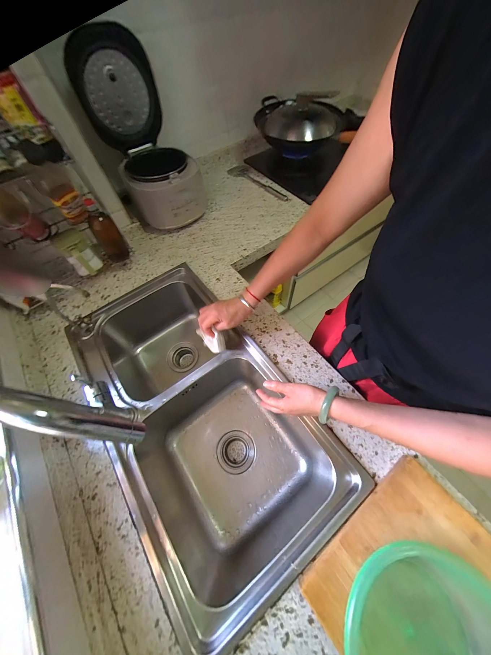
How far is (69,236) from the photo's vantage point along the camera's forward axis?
592 mm

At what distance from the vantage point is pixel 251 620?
1.104 feet

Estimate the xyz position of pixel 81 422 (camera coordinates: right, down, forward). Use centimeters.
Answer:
(-15.3, 8.9, 20.2)

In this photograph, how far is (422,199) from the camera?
256 millimetres

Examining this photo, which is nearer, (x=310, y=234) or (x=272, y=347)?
(x=310, y=234)

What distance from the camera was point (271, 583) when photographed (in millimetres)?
358

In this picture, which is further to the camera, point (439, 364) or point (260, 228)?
point (260, 228)

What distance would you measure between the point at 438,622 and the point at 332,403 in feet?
1.069

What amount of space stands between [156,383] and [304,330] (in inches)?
39.89

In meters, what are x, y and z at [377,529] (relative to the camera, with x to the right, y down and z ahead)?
(0.222, 0.339, 0.364)

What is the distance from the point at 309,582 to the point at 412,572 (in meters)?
0.159

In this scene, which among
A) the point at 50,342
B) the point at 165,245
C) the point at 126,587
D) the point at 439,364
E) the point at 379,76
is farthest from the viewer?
the point at 379,76

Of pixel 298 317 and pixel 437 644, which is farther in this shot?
pixel 298 317

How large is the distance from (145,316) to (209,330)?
12.85 inches

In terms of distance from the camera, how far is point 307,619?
0.338 metres

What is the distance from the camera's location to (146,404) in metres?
0.517

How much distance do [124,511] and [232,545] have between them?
28.2cm

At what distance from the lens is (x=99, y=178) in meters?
0.626

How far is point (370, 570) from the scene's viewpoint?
11.73 inches

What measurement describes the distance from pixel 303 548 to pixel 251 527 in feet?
0.683

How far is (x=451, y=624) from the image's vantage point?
305mm

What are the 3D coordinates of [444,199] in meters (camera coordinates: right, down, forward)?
(0.227, -0.146, 0.247)

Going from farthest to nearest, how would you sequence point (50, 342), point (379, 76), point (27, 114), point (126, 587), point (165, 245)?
point (379, 76), point (165, 245), point (50, 342), point (27, 114), point (126, 587)
